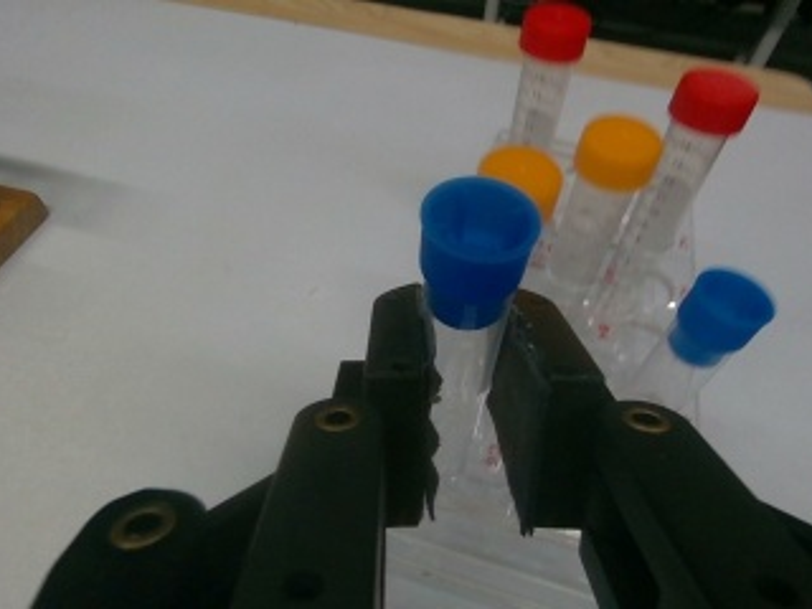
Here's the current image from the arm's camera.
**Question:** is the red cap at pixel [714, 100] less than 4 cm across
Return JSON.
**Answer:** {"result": true}

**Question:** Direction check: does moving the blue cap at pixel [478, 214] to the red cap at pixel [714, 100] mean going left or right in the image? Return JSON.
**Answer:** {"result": "right"}

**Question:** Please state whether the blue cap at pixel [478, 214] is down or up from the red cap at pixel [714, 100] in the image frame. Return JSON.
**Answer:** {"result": "down"}

